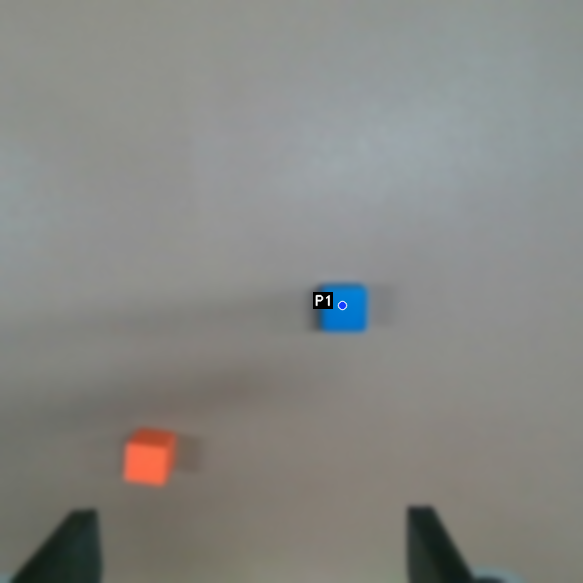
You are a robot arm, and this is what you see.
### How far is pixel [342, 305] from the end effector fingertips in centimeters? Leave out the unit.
43.5

